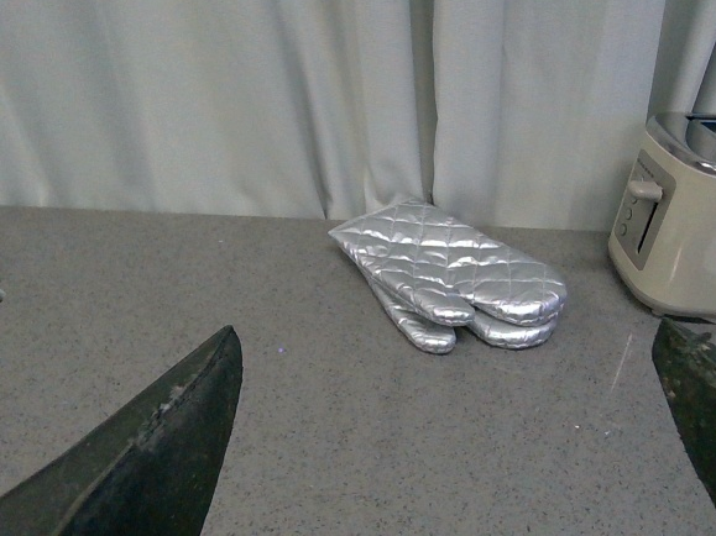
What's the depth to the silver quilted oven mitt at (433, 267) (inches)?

22.1 inches

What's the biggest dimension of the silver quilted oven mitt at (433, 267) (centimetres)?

27.8 centimetres

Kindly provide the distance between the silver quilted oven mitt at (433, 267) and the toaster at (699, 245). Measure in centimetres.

26.9 centimetres

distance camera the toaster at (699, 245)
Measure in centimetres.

48.0 centimetres

